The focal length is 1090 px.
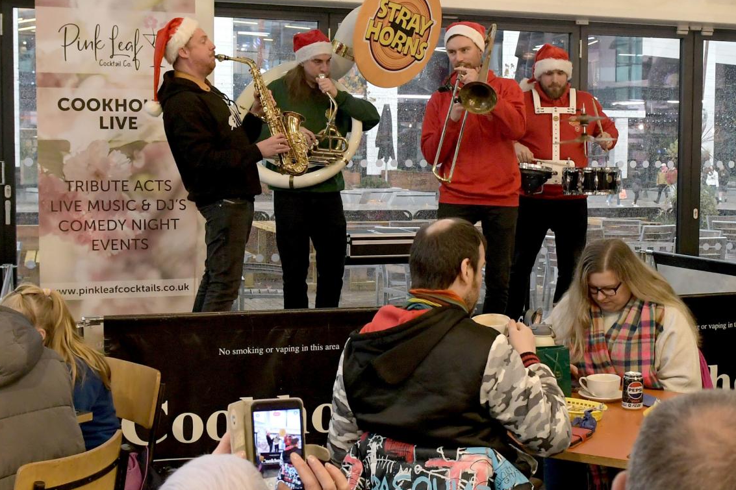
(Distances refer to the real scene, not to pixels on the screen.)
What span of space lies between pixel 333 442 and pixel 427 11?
3.80 metres

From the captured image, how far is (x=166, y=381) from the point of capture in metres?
4.83

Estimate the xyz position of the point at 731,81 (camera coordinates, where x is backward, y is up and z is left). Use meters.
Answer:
(-8.75, 1.36, -3.00)

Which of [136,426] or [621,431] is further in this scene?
[136,426]

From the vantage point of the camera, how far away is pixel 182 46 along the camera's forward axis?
18.8 feet

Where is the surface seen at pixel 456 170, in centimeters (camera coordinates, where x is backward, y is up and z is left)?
(-601, 41, -49)

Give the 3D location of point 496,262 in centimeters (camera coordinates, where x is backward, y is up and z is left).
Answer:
(-607, -10, -72)

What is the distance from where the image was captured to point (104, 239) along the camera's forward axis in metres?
6.39

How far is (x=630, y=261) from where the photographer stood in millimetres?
4121

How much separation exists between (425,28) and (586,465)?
3.03 m

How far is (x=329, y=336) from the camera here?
16.0 ft

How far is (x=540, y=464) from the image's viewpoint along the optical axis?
4.43 m

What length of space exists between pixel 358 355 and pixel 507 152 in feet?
11.1

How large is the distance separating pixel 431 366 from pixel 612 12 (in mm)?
5993

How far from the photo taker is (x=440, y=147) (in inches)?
239

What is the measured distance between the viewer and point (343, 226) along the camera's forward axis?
6.08 meters

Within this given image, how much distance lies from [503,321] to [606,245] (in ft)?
3.54

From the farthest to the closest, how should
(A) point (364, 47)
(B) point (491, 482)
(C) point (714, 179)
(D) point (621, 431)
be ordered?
(C) point (714, 179)
(A) point (364, 47)
(D) point (621, 431)
(B) point (491, 482)

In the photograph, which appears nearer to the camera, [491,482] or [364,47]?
[491,482]

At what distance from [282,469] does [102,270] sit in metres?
2.87

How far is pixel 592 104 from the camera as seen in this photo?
6548 mm

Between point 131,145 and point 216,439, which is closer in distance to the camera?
point 216,439

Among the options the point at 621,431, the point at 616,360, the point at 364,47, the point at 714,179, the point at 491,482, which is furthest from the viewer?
the point at 714,179
